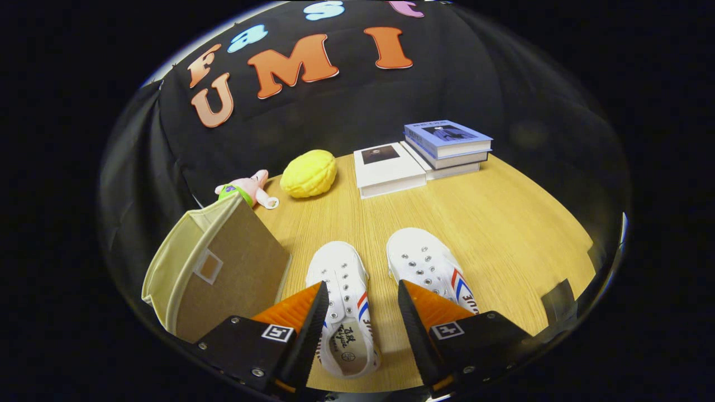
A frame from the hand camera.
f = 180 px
Give the depth of the spot at column 369, row 140 relative to the camera. (Unit: cm)
=> ~75.6 centimetres
The spot at column 225, row 123 — depth? (Unit: cm)
=> ~59.1 centimetres
Of the spot at column 305, row 84 and the spot at column 291, row 123, which is a longer way from the camera?
=> the spot at column 291, row 123
What distance separates the spot at column 357, row 172 from the camera? (Unit: cm)
=> ~46.9 centimetres
